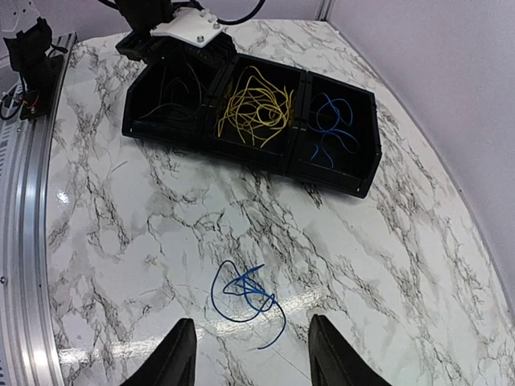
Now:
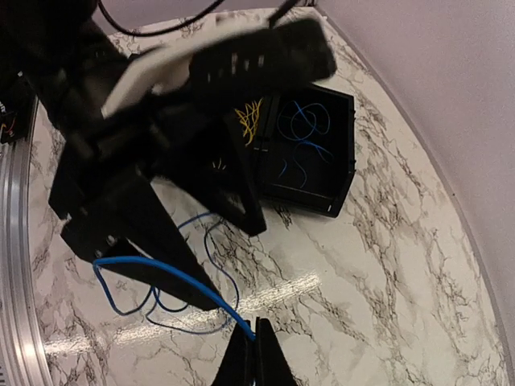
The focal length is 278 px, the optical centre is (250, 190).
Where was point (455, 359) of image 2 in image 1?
[475, 340]
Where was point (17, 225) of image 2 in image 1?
[33, 197]
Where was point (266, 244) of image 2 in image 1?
[300, 221]
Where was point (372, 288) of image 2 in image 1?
[398, 267]
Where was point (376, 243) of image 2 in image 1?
[399, 226]
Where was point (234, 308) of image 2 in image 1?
[272, 284]
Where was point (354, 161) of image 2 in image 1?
[380, 145]
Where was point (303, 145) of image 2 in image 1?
[328, 136]
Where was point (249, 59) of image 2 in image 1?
moved
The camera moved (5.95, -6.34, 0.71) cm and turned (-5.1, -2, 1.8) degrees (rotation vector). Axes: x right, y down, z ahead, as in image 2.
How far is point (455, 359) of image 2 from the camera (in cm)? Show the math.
Same point in image 1: (475, 340)
Lens distortion: too large to triangulate
Depth by eye ≈ 30.3 cm
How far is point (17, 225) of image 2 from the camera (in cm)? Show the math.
Same point in image 1: (33, 197)
Lens distortion: too large to triangulate
Depth by eye ≈ 33.0 cm
